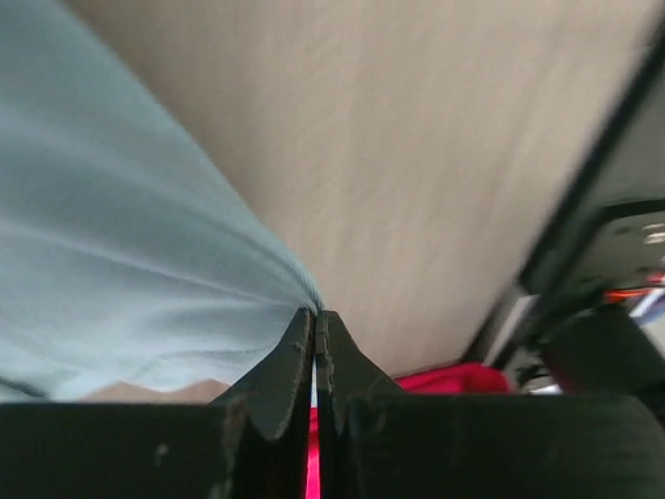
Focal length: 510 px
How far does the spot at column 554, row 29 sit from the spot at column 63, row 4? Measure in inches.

5.7

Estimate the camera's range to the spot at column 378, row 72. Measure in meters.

0.160

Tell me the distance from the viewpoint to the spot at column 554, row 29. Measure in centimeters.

16.8

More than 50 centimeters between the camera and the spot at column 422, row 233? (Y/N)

N

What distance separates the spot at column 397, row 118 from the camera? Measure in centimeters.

17.5

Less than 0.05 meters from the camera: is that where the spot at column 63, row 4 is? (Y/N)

N

